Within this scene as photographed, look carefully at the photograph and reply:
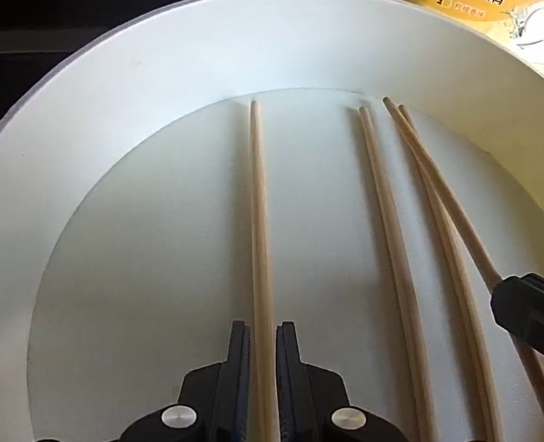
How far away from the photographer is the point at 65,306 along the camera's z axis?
5.73 inches

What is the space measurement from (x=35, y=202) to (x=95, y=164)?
0.035 m

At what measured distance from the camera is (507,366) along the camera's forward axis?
0.525ft

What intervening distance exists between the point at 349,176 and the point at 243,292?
73mm

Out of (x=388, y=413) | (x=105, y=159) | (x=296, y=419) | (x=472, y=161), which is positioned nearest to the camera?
(x=296, y=419)

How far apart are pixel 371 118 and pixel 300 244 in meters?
0.082

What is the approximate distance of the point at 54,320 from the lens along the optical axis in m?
0.142

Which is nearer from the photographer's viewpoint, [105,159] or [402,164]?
[105,159]

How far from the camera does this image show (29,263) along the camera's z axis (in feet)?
0.455

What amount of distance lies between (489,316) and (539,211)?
0.259 ft

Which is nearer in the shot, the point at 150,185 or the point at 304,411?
the point at 304,411

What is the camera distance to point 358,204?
0.185 metres

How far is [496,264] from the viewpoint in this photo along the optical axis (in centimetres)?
18.5

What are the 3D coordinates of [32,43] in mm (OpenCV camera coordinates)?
(-159, -119, 237)

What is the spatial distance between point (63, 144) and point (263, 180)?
0.083 metres

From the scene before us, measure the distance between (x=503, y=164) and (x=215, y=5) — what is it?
0.564 ft

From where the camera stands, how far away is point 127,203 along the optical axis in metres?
0.170

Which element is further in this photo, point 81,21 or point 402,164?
point 81,21

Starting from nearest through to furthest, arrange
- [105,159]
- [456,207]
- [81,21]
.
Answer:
[105,159]
[456,207]
[81,21]

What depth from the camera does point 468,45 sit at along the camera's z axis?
18.3 centimetres

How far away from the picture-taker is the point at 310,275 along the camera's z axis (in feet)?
0.549

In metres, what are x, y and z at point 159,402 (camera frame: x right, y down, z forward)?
(-0.039, 0.063, 0.137)

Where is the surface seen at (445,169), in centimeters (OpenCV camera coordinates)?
(8.8, -2.6, 20.5)
